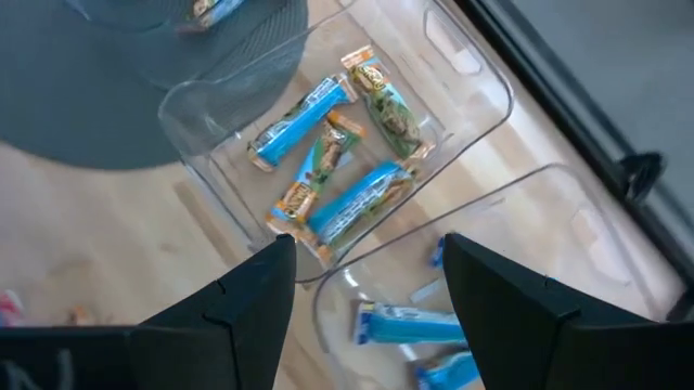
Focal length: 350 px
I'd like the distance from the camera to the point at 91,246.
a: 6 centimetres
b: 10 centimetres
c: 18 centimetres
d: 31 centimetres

d

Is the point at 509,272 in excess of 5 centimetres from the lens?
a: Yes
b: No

a

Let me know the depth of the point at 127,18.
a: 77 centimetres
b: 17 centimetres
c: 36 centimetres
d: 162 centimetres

c

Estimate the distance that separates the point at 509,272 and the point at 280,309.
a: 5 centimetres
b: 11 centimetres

a

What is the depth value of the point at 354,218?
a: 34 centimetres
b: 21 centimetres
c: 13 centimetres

a

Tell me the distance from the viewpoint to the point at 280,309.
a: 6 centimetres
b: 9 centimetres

b

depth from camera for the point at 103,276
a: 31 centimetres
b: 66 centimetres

a

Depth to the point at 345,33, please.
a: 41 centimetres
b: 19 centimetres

a

